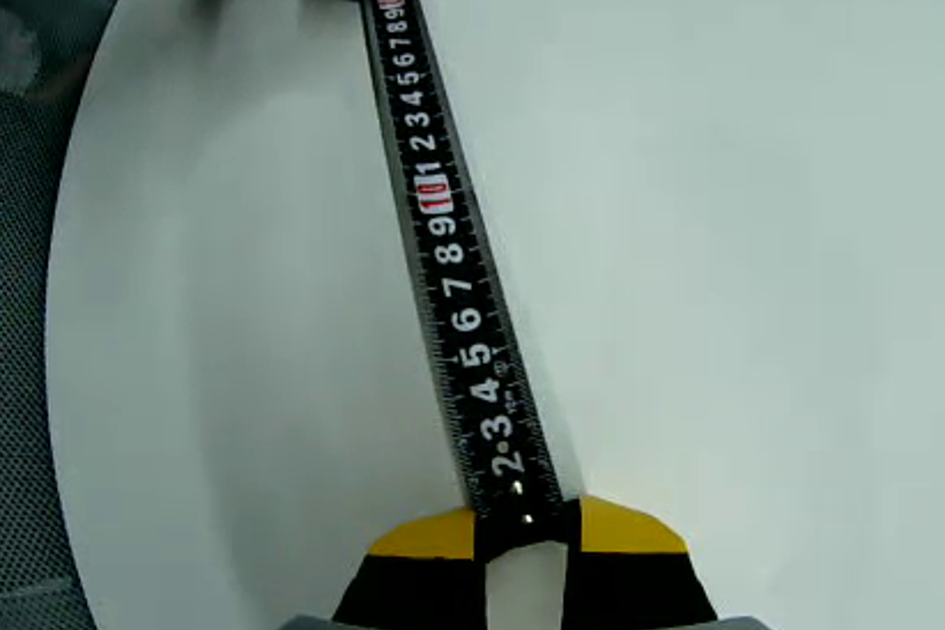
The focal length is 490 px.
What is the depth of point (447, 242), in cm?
12.8
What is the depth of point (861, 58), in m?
0.18
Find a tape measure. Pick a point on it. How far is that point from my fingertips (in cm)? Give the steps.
Where the fingertips would meet: pixel (547, 484), depth ≈ 12.5 cm
Tape measure: pixel (488, 408), depth ≈ 11.3 cm
Ahead = object depth - fingertip depth = 11.3 - 12.5 = -1.2 cm
Right of the fingertips ≈ -1.5 cm
Down from the fingertips ≈ -2.7 cm
Straight-line distance = √(ahead² + right² + down²) = √((-1.2)² + (-1.5)² + (-2.7)²) = 3.3 cm
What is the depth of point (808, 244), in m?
0.15
